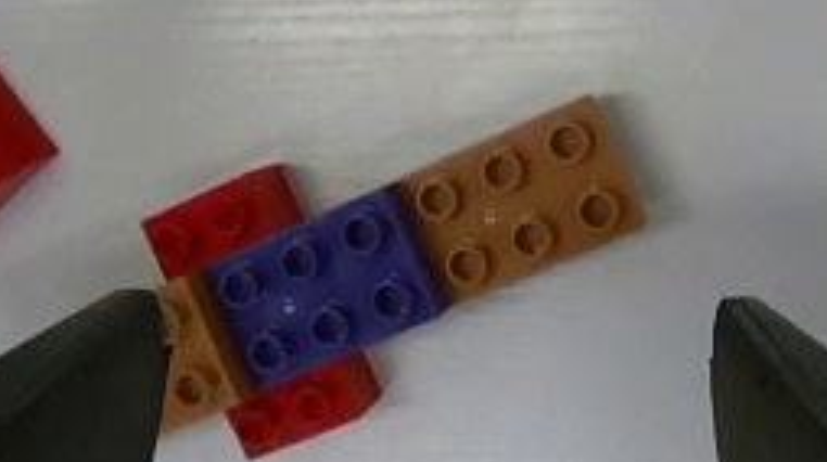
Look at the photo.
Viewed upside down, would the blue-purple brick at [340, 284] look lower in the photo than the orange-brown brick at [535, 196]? no
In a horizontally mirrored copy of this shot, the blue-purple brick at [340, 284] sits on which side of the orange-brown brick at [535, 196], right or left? right
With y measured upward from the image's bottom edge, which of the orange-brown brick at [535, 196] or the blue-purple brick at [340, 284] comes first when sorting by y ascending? the blue-purple brick
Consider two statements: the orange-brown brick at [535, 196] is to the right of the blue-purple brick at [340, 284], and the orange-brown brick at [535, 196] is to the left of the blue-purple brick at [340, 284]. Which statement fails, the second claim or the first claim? the second claim
